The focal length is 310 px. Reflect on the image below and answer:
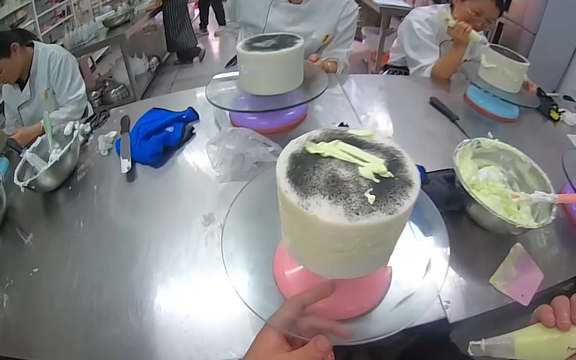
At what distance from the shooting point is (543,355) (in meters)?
0.15

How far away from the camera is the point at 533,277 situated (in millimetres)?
396

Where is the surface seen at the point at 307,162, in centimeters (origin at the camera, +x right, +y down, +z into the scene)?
(1.9, -1.8, 31.6)

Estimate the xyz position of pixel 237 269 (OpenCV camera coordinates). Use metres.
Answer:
(-0.082, 0.136, 0.460)

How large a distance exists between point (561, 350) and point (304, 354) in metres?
0.24

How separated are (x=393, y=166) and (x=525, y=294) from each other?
0.36 m

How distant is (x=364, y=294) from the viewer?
387 mm

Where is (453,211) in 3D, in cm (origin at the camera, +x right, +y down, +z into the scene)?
(31.4, 5.3, 52.0)

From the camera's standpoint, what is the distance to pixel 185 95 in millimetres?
919

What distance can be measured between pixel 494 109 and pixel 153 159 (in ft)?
3.30

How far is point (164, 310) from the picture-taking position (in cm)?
41.7

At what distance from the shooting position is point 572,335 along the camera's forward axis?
142mm

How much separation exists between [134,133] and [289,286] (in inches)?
22.23

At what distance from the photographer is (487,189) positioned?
494 mm

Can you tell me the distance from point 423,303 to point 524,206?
33.2cm

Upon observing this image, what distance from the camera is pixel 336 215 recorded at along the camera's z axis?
0.26m

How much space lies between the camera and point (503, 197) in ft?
1.50

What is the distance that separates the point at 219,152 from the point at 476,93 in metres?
0.82
